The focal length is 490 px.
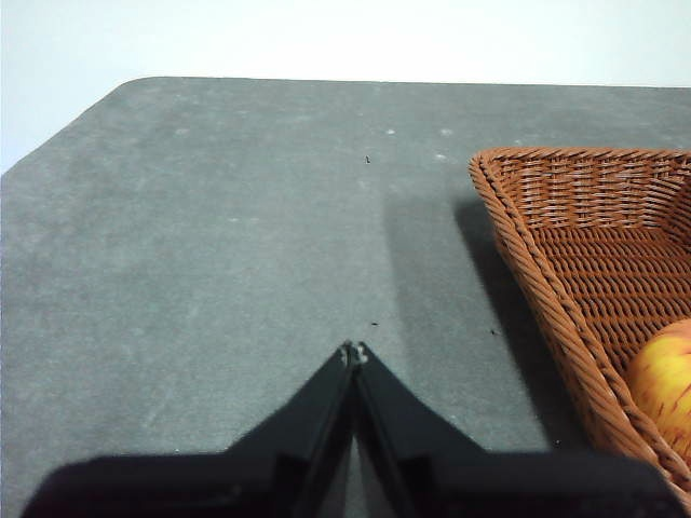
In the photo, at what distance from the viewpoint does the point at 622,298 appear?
12.50 inches

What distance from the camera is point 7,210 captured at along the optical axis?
407 mm

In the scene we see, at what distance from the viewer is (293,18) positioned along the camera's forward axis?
685mm

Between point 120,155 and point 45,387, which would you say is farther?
point 120,155

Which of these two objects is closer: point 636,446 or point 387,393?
point 387,393

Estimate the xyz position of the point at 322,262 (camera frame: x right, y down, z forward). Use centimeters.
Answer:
(-2.3, 0.2, 35.9)

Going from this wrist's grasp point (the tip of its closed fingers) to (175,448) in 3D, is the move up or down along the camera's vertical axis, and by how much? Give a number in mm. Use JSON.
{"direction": "down", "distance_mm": 63}

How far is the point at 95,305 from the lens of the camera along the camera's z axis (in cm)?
31.4

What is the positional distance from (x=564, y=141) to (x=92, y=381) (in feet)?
1.72

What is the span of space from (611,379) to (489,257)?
0.602ft

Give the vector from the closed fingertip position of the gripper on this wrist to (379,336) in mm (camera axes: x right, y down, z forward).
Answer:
(16, 20, 166)

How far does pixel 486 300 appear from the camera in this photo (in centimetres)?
32.9

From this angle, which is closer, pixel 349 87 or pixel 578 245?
pixel 578 245

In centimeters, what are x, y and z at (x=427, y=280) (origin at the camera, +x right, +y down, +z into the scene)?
(5.2, 1.4, 34.6)

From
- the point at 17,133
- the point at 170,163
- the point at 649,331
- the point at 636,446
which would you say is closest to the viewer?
the point at 636,446

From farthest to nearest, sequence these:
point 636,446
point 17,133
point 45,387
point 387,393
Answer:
point 17,133 → point 45,387 → point 636,446 → point 387,393

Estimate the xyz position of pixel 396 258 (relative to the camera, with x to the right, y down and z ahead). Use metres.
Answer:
(0.032, -0.001, 0.366)

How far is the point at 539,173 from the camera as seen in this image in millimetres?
380

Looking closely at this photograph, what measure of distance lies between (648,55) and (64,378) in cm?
82.9

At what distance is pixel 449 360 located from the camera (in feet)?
0.93

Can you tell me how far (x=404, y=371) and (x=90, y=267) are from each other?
23.3 cm

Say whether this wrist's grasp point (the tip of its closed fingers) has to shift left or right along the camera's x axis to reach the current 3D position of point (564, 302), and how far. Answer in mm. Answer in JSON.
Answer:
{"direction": "right", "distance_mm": 99}

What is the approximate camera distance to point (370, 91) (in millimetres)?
700

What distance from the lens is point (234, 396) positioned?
0.26 m

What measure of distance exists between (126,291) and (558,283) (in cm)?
26.5

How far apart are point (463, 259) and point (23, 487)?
292 mm

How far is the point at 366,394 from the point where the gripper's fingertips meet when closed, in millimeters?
33
